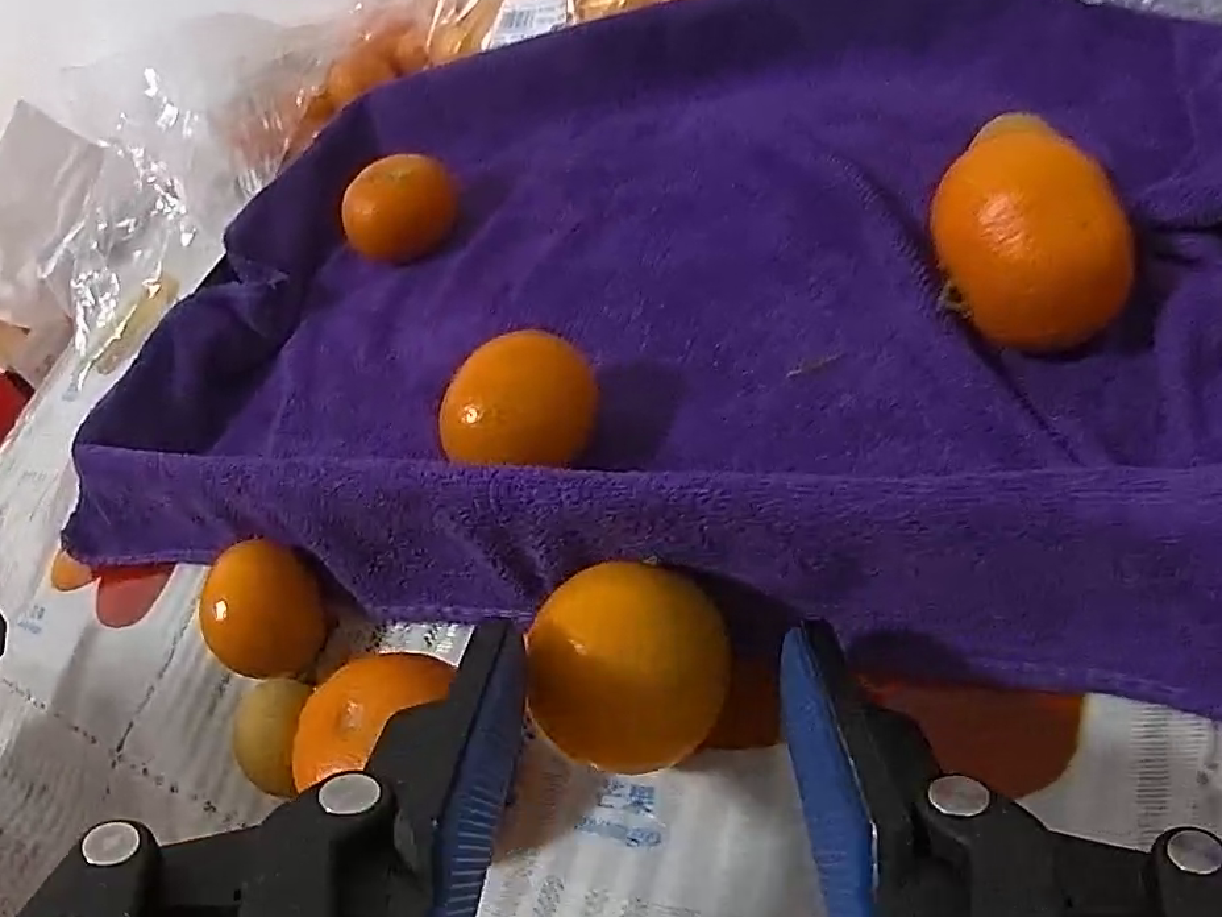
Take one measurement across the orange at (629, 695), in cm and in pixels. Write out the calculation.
Physical size ≈ 3.3 cm
Edge pixels: (629, 563), (629, 772)
Size in pixels = 772 − 563 = 209 px
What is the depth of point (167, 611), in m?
0.210
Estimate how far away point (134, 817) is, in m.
0.162
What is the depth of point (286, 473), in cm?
16.2
